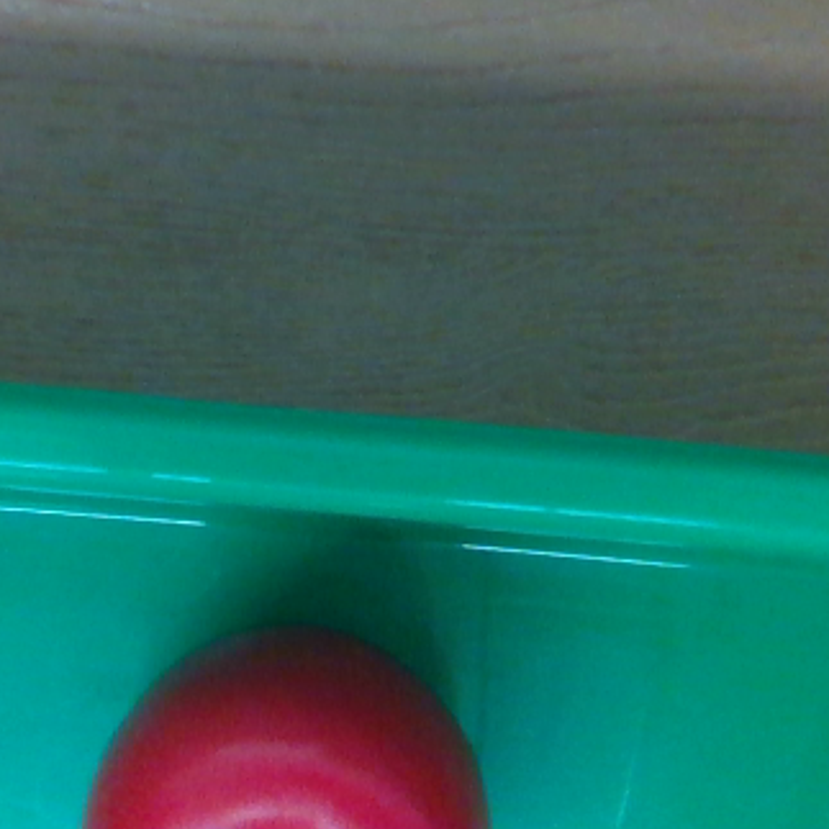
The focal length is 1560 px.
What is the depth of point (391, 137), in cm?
34.1
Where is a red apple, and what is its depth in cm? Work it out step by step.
Location: (283, 789)
Edge pixels: (98, 775), (478, 775)
Size in pixels = 478 - 98 = 380 px
Actual size ~ 7.0 cm
Depth = focal length * actual size / size in pixels = 1560 * 7.0 / 380 = 28.7 cm
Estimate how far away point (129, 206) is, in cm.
34.1
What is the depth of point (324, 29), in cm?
34.1
